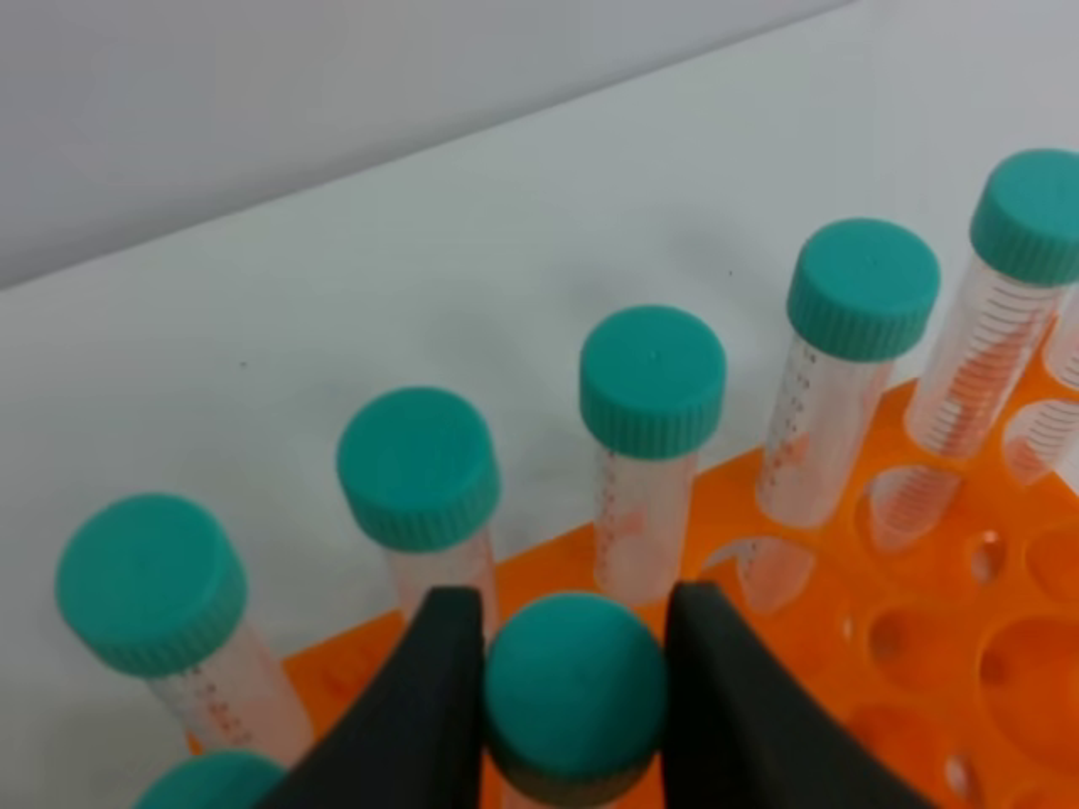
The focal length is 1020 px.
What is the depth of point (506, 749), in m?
0.10
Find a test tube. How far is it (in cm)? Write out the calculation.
Pixel: (574, 695)
Endpoints: (484, 701), (666, 701)
Apparent span = 666 - 484 = 182 px
True span ≈ 1.9 cm
Depth = focal length * true span / apparent span = 1020 * 1.9 / 182 = 10.6 cm
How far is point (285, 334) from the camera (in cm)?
30.2
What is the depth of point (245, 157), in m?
0.33
